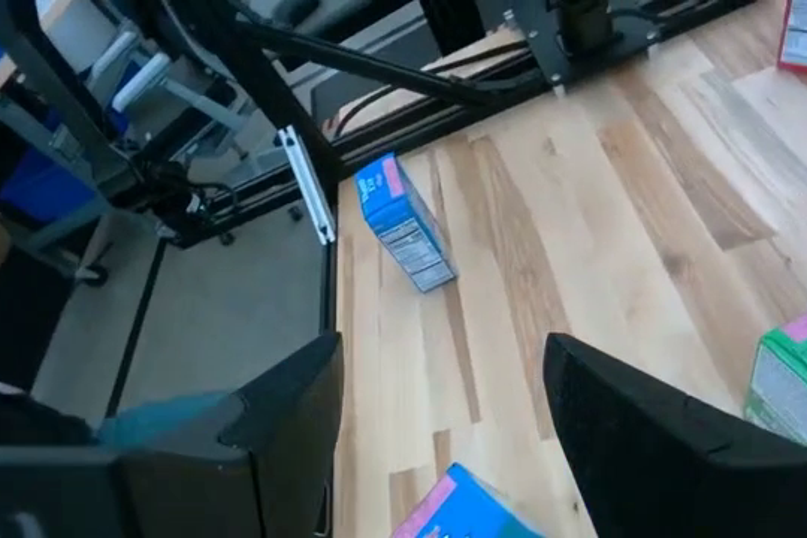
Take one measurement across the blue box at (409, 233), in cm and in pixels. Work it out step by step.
Real size ≈ 13.9 cm
Opposite edges: (366, 166), (442, 284)
Apparent size = sqrt((442 - 366)^2 + (284 - 166)^2) = 140 px
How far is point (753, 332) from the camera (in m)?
0.347
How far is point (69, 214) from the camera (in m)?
2.525
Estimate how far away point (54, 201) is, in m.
2.461
